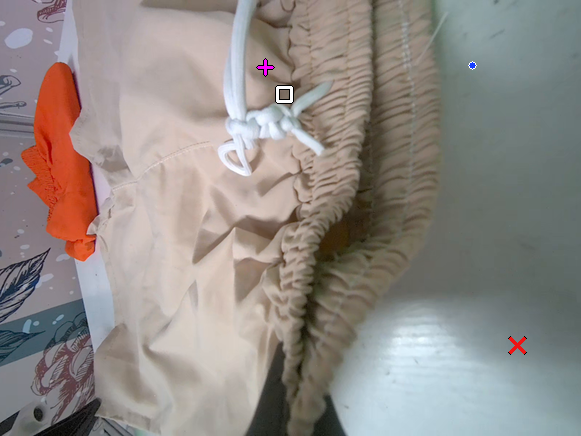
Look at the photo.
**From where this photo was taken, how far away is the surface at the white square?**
11.8 cm

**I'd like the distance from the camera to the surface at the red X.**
9.1 cm

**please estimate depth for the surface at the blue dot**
8.8 cm

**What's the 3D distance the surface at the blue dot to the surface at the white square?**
7.6 cm

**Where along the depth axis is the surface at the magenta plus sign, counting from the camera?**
11.8 cm

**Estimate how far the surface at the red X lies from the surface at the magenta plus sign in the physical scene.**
15.2 cm

